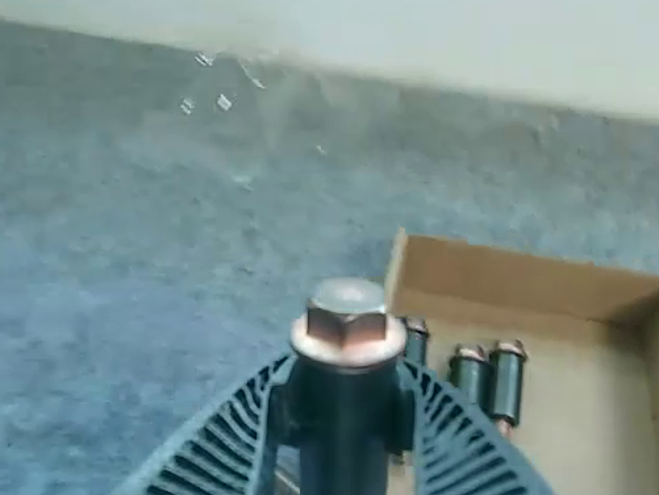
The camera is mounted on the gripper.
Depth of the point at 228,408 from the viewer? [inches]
About 4.2 inches
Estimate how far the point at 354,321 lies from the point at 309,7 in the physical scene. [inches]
About 15.4 inches
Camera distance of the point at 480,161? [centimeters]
About 41.1 centimeters
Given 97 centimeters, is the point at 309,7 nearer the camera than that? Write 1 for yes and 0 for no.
1
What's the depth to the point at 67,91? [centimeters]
About 46.2 centimeters
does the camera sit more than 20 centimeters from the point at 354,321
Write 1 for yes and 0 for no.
0
